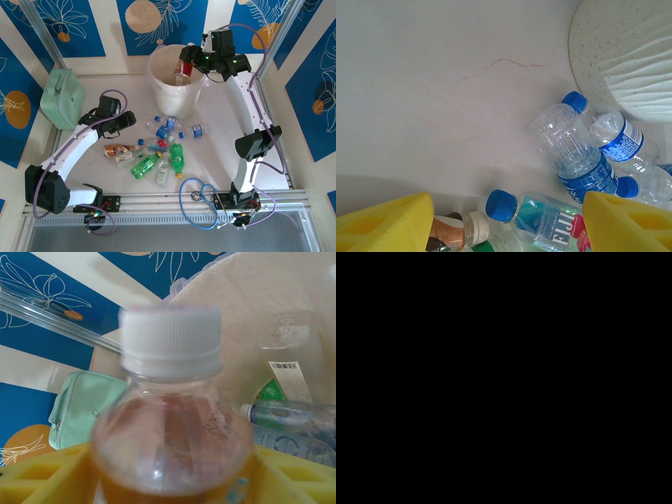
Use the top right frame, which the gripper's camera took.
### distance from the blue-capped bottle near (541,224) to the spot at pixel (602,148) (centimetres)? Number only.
12.8

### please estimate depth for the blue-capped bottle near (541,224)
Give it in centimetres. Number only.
21.9

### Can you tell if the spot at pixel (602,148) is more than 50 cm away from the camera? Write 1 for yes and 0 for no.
0

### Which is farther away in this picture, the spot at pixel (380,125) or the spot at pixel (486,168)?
spot at pixel (486,168)

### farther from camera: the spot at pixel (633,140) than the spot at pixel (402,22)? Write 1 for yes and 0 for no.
1

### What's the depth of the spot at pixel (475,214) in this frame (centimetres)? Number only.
22.0

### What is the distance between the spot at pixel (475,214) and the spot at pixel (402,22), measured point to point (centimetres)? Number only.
22.0

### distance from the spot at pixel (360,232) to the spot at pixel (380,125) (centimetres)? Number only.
16.3

